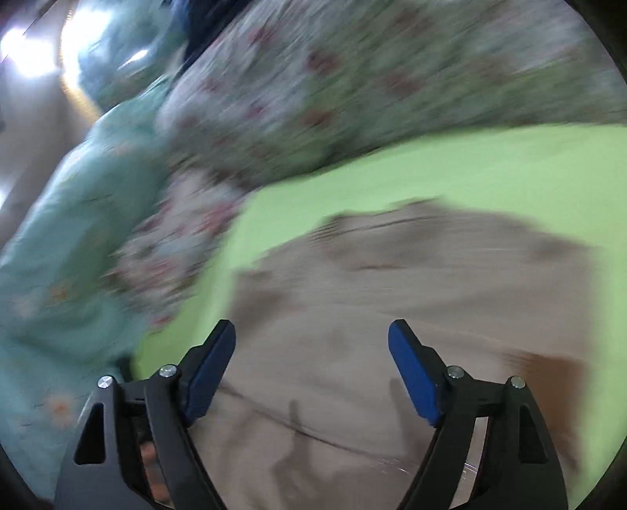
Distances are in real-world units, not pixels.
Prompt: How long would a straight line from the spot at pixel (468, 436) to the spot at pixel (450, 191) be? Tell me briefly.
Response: The distance is about 26.4 cm.

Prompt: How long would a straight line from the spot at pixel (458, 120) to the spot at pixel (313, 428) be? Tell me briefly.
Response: The distance is about 42.6 cm.

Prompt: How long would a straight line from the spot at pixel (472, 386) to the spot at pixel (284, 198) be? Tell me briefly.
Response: The distance is about 41.9 cm.

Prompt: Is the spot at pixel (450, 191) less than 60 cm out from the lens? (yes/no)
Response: yes

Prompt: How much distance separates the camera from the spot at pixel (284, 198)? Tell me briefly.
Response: About 43.6 cm.

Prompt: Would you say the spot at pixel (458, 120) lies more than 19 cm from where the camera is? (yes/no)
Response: yes

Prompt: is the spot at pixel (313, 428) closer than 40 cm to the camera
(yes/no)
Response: yes

